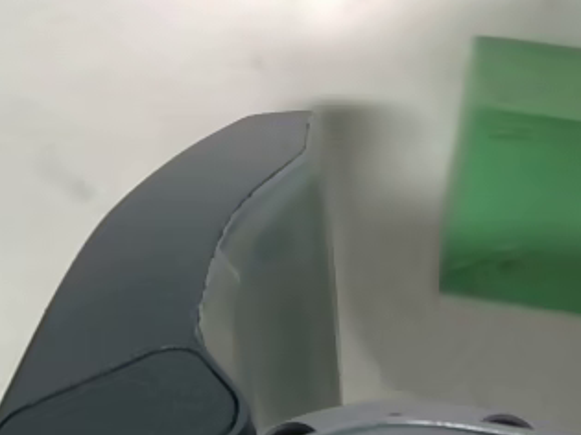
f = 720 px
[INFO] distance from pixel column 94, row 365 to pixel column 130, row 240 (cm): 2.1
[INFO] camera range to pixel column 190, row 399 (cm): 7.2
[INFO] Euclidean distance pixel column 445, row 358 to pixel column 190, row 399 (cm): 13.6
